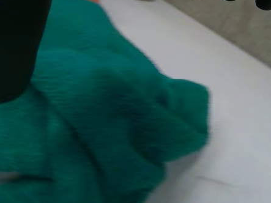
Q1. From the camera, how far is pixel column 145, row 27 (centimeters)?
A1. roughly 55.6 cm

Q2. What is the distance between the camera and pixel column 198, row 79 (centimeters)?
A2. roughly 44.6 cm

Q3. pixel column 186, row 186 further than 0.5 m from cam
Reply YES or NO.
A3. NO

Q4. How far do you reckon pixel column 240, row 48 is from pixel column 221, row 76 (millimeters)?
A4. roughly 253 mm

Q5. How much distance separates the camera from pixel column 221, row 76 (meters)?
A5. roughly 0.493 m

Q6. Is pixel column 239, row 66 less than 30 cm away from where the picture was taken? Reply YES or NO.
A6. NO

